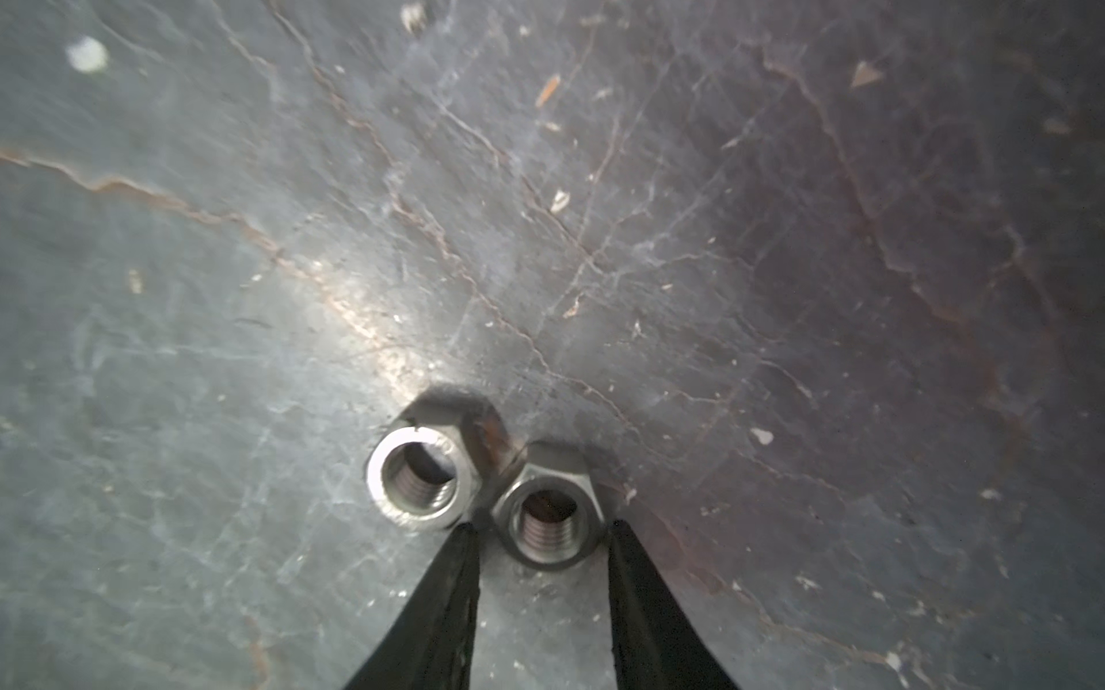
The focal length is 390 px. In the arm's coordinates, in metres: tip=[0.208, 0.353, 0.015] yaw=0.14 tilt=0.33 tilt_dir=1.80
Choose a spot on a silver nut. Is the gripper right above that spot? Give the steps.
Silver nut: pixel (547, 513)
Spot straight below the gripper: (538, 551)
Offset right in the image ≈ 0.002 m
Offset up in the image ≈ 0.007 m
Image right, in the arm's axes = (cos(yaw), sin(yaw)) = (cos(0.14), sin(0.14)) = (0.990, 0.140)
Image up, in the arm's axes = (-sin(yaw), cos(yaw)) = (-0.140, 0.990)
Move = offset right × image right + offset up × image up = 0.002 × (0.990, 0.140) + 0.007 × (-0.140, 0.990) = (0.001, 0.007) m
New position = tip + move = (0.208, 0.353) + (0.001, 0.007) = (0.209, 0.360) m
Distance to move = √(0.001² + 0.007²) = 0.007 m
Lined up (within 0.02 m)? 0.007 < 0.02, so yes
